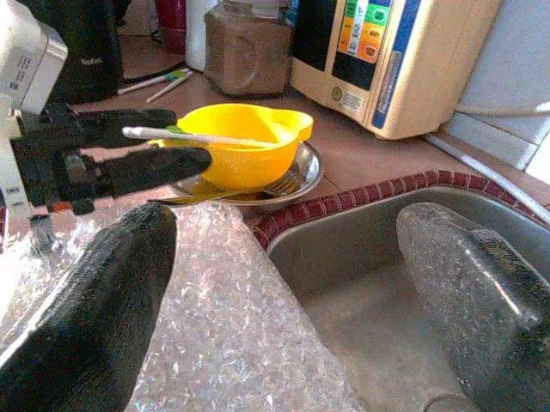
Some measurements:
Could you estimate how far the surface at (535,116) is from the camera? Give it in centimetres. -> It's about 41.5 cm away.
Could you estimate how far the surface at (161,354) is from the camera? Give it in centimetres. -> It's about 15.8 cm away.
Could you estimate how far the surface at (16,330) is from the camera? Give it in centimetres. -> It's about 5.5 cm away.
